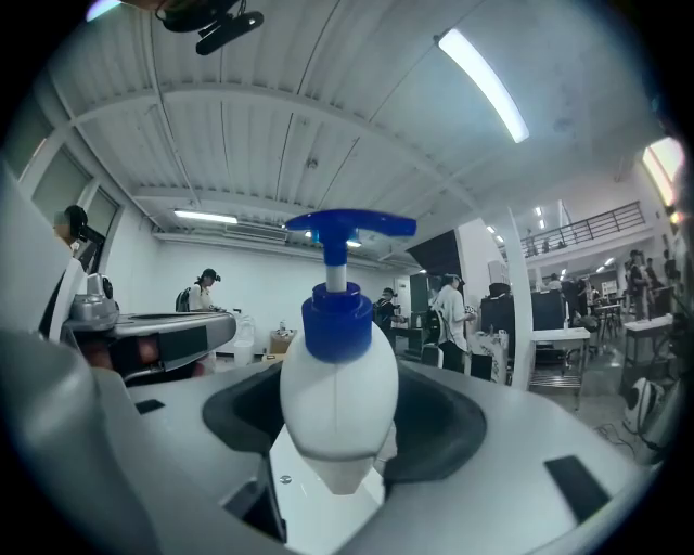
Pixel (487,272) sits 2.87 m from the camera.
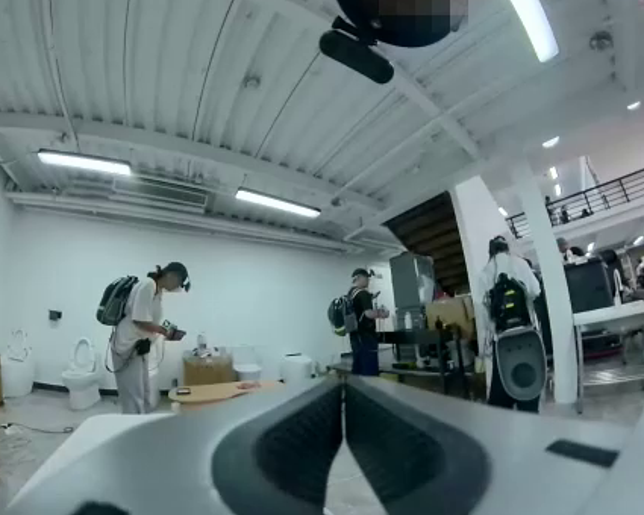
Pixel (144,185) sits 2.41 m from the camera.
